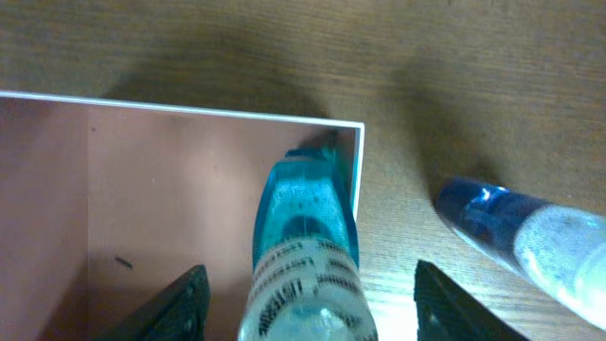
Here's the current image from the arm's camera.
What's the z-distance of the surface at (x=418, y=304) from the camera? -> Estimated at 3.5 inches.
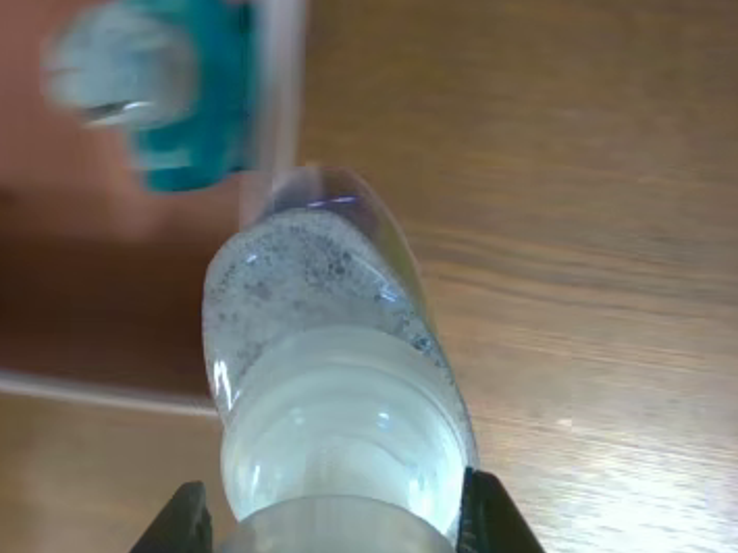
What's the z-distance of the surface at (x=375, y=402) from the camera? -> Estimated at 3.9 inches.
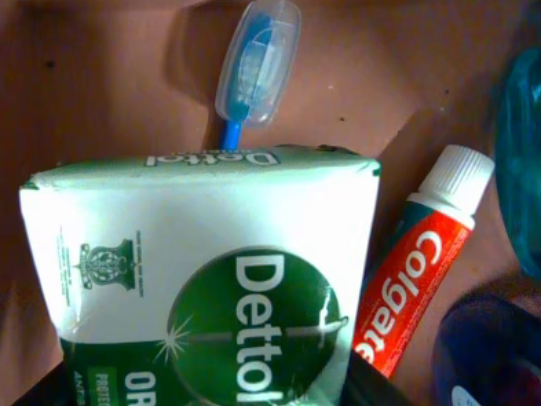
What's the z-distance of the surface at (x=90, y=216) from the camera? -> Estimated at 2.3 inches.
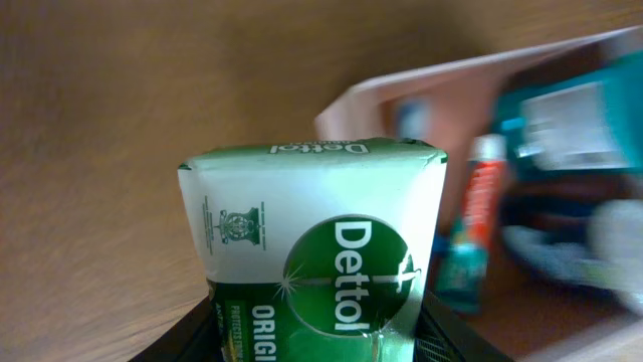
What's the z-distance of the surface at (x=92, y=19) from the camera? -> Estimated at 8.8 inches.
